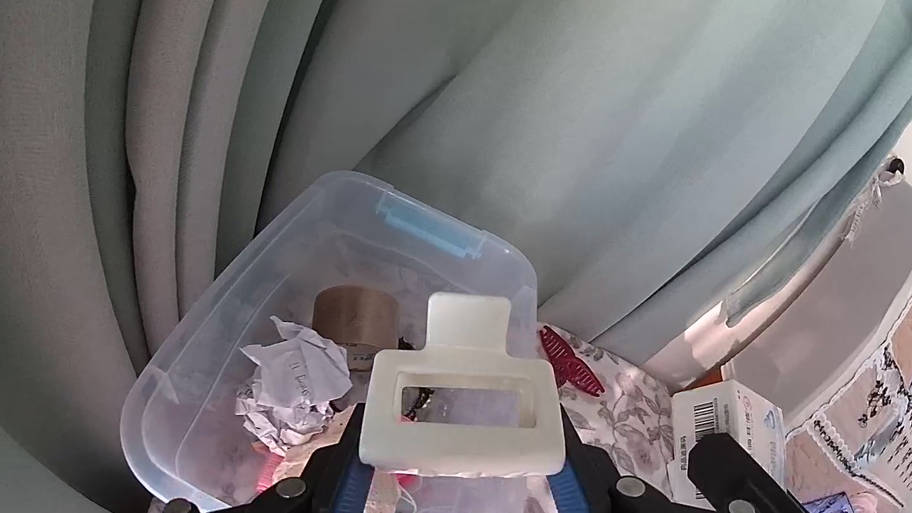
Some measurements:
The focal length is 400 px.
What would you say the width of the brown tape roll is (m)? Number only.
0.08
